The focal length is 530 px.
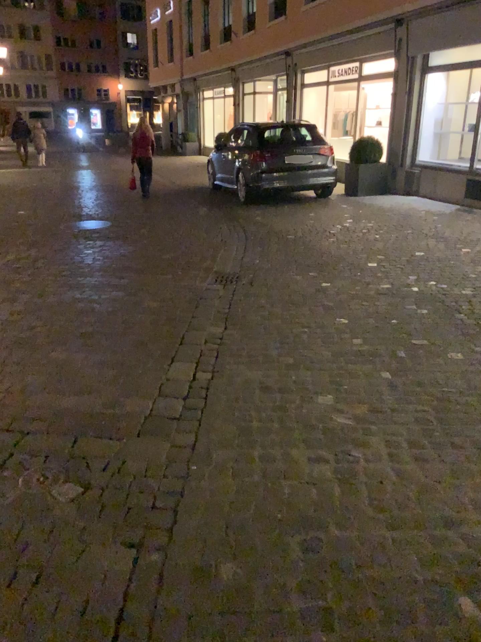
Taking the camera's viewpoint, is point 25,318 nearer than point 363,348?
No

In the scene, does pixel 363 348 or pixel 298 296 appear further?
pixel 298 296

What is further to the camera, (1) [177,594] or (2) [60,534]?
(2) [60,534]

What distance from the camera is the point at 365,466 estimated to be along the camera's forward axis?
2.16 m

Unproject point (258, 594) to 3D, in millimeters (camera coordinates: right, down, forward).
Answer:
(56, 840, 1597)

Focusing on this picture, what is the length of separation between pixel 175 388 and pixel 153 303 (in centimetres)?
148

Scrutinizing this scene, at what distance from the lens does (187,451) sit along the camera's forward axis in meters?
2.33

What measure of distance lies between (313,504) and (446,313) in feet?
7.99

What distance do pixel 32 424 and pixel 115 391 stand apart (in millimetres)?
466

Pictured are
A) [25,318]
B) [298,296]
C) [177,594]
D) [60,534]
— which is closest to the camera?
[177,594]

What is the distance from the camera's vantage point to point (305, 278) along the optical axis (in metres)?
4.93

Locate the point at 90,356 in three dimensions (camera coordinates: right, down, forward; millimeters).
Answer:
(-910, 257, 3246)

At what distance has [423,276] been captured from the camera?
15.9ft

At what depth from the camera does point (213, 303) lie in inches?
169

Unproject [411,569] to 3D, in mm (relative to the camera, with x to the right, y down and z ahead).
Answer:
(529, 787, 1644)

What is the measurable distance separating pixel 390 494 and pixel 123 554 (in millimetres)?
986

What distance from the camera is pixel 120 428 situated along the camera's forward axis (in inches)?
98.0

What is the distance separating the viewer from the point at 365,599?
5.09 ft

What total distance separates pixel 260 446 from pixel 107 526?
0.74 meters

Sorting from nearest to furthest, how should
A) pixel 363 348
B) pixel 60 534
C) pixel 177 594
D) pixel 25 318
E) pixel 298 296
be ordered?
1. pixel 177 594
2. pixel 60 534
3. pixel 363 348
4. pixel 25 318
5. pixel 298 296

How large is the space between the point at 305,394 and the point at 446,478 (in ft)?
2.94

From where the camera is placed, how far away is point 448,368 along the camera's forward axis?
3039 millimetres

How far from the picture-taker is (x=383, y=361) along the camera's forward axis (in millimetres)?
3162
